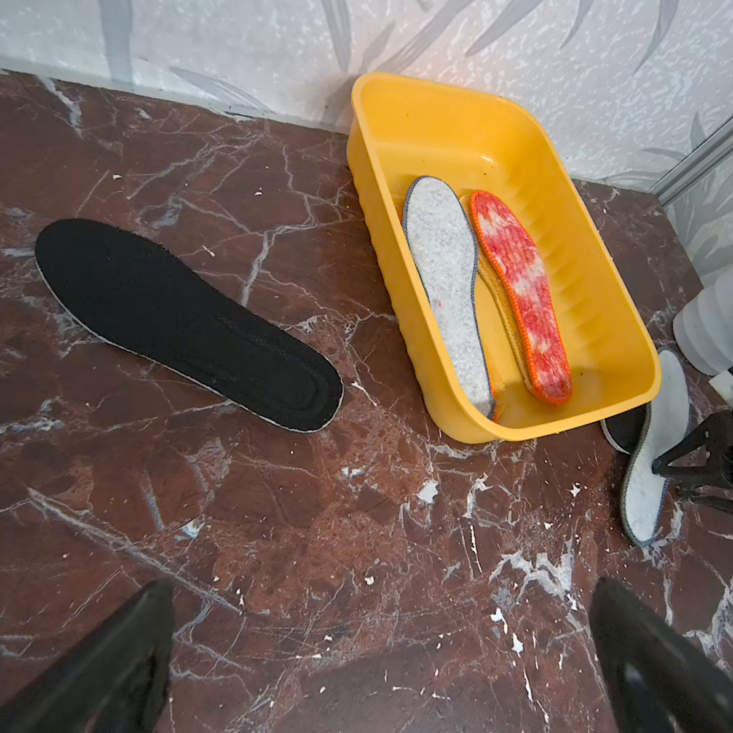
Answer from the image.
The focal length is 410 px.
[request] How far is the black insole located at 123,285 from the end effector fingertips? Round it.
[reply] 29 centimeters
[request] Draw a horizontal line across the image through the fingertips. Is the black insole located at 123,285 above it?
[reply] yes
